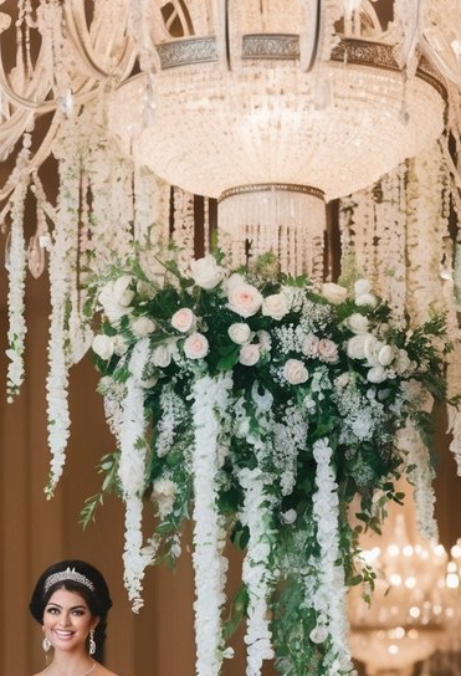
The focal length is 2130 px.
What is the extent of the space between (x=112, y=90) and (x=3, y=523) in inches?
496

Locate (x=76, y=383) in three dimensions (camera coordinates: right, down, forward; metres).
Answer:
(-1.48, 0.43, 20.48)

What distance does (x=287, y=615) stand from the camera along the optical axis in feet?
21.3

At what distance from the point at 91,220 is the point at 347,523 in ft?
6.36

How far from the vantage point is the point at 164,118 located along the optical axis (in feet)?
23.0

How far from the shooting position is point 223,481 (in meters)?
6.52

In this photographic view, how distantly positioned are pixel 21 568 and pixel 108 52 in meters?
12.6

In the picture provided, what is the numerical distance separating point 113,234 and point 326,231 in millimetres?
793

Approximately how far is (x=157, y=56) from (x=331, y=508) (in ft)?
5.20

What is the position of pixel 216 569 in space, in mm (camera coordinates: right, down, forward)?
(-40, 703, 6439)

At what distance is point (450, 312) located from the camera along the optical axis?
7.31 meters

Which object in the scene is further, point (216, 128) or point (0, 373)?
point (0, 373)

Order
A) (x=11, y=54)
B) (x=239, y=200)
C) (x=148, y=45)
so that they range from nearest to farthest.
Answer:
(x=148, y=45) < (x=239, y=200) < (x=11, y=54)

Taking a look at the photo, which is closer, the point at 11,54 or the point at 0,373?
the point at 11,54

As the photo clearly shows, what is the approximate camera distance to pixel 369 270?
25.9 ft

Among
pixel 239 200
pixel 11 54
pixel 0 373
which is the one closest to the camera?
pixel 239 200

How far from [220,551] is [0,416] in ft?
44.2

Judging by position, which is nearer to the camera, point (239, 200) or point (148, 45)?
point (148, 45)

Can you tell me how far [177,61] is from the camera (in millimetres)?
6853

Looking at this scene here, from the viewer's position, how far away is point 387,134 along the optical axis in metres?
7.13

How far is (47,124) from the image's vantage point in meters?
12.6

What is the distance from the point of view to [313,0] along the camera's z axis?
607 cm

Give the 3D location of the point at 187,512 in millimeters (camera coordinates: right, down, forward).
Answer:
(-137, 552, 6714)
